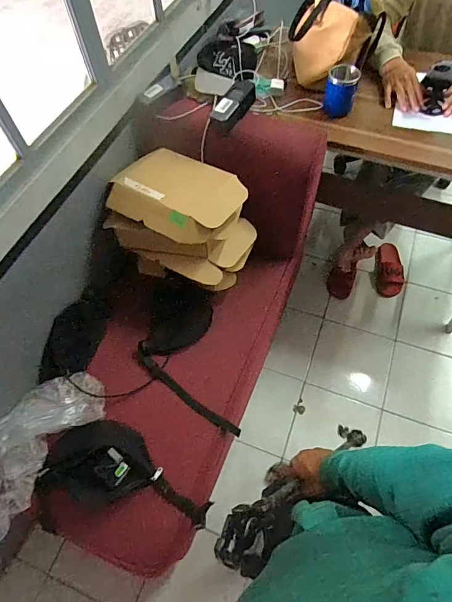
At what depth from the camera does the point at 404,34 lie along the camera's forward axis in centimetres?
129.4

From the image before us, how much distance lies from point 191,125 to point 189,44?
1.083ft

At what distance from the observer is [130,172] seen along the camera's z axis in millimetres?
1000

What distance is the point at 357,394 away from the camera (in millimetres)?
1586

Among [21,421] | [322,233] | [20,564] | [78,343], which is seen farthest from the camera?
[322,233]

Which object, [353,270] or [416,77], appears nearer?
[416,77]

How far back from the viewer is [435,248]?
158.3 cm

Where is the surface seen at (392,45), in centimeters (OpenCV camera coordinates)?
(47.8, -73.2, 108.6)

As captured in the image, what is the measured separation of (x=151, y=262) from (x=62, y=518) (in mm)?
676

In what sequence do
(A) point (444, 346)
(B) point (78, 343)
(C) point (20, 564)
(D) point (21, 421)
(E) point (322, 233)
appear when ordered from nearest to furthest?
(D) point (21, 421) < (B) point (78, 343) < (C) point (20, 564) < (A) point (444, 346) < (E) point (322, 233)

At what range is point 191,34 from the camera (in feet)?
3.851

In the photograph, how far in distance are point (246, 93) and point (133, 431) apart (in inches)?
36.46

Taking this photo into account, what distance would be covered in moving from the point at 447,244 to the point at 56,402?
5.166ft

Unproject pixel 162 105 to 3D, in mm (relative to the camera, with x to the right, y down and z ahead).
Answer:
(-177, -542, 1049)

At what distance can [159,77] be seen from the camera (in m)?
1.134

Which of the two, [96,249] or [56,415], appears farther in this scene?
[96,249]

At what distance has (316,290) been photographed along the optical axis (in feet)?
5.457

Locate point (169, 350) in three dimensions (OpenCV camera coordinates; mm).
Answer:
(-167, 147, 1121)

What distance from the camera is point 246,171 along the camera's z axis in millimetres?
1069

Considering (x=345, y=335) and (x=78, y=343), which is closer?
(x=78, y=343)

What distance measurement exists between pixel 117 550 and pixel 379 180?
148.7cm

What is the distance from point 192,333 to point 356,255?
78.9 cm

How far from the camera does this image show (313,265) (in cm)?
166.5
